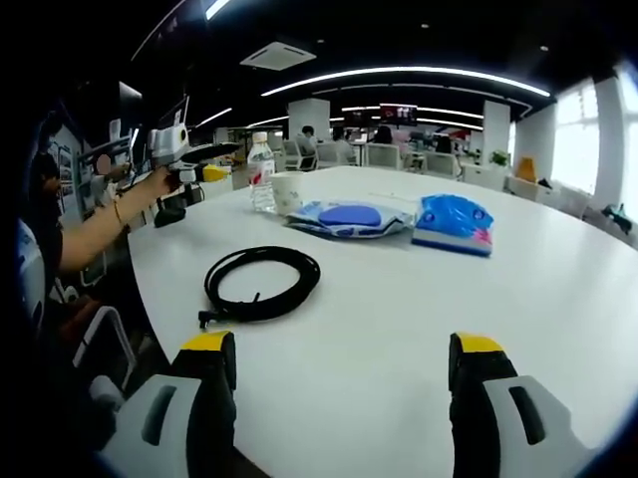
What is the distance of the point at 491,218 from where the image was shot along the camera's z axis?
271 millimetres

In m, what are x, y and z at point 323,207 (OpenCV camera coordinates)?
(-0.023, -0.068, 0.415)

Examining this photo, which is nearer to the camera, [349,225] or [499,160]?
[349,225]

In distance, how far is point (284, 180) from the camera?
0.388 m

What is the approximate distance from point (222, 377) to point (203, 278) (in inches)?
8.27

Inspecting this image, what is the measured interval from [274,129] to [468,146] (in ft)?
17.258

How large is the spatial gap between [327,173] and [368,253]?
2.369 ft

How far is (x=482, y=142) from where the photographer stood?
4069 millimetres

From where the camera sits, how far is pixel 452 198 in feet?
0.977

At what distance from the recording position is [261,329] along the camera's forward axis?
0.169 metres

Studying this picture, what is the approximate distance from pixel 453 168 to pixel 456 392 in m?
3.004

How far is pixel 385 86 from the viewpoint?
4.356 m

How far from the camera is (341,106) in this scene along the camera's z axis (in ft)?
16.246

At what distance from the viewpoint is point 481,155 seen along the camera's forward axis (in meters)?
4.185

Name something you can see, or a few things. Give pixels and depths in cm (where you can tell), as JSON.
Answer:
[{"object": "cable", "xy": [261, 284]}, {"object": "bottle", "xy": [261, 174], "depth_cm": 42.0}]

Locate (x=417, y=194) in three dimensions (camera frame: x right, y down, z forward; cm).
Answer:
(25.2, -14.5, 60.2)

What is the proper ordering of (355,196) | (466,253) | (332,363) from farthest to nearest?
(355,196) → (466,253) → (332,363)

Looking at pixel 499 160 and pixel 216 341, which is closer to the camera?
pixel 216 341
